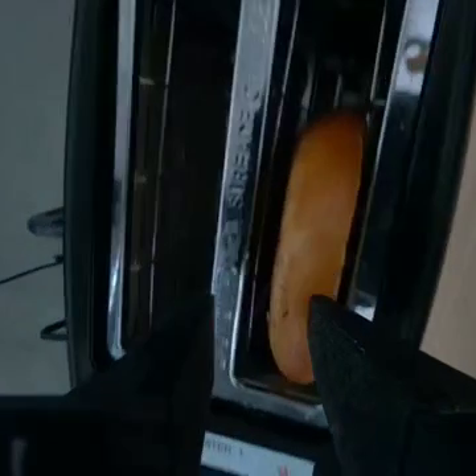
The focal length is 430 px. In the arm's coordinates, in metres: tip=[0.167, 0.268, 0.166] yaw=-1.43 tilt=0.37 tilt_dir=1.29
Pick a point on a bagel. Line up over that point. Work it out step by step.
Bagel: pixel (314, 245)
Where the gripper would land: (270, 315)
Error right in the picture ~ 0.010 m
Error up in the picture ~ 0.019 m
Picture right, in the arm's axes = (cos(yaw), sin(yaw)) = (cos(-1.43), sin(-1.43)) = (0.140, -0.990)
Picture up, in the arm's axes = (-sin(yaw), cos(yaw)) = (0.990, 0.140)
Move = error right * picture right + error up * picture up = 0.010 * (0.140, -0.990) + 0.019 * (0.990, 0.140) = (0.020, -0.007) m
Target = tip + move = (0.167, 0.268) + (0.020, -0.007) = (0.187, 0.261) m
Length of the move = sqrt(0.020**2 + (-0.007)**2) = 0.021 m
Lined up already (within 0.02 m)? 0.021 >= 0.02, so no
